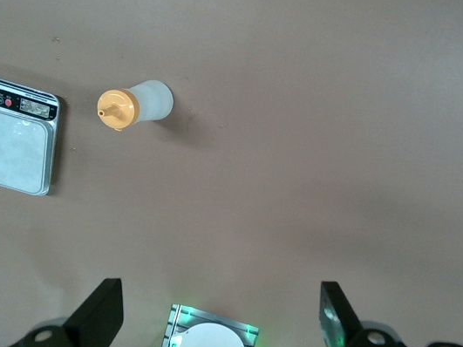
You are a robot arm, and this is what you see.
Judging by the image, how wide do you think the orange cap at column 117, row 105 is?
approximately 5 centimeters
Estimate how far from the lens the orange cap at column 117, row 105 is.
approximately 45 centimeters
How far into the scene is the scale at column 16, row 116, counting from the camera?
approximately 61 centimeters
